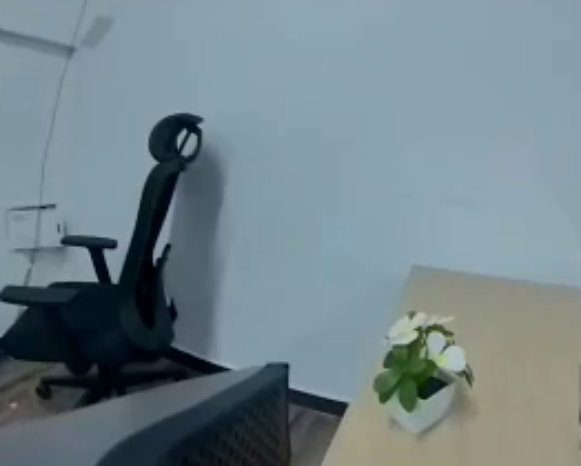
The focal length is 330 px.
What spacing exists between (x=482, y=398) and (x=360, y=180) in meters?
0.810

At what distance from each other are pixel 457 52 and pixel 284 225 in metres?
0.836

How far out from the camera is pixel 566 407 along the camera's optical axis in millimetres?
337

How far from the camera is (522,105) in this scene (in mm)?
793

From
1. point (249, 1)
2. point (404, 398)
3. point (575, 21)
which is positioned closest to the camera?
point (404, 398)

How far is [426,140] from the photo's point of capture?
37.75 inches

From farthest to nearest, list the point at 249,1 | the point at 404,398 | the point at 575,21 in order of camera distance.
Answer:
the point at 249,1, the point at 575,21, the point at 404,398

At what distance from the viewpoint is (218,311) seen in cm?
148.9

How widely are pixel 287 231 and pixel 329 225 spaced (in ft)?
0.548

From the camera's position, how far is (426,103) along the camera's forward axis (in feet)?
3.077

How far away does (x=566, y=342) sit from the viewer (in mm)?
493

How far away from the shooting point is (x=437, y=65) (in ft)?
2.952

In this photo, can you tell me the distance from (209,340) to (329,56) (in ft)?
4.137

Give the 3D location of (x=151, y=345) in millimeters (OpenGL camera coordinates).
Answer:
(-468, -360, -1144)

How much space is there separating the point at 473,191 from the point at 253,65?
90.4 cm

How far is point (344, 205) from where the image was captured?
44.46 inches

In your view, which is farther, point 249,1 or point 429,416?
point 249,1

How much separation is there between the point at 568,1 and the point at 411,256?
100.8 cm

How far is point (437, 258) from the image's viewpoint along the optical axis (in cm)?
100.6

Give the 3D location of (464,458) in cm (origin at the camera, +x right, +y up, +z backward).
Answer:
(17.1, -26.1, -30.3)

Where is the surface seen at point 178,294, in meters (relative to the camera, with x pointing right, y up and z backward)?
(-0.503, -0.267, -1.578)

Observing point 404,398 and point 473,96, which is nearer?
point 404,398

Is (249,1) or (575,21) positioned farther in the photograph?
(249,1)
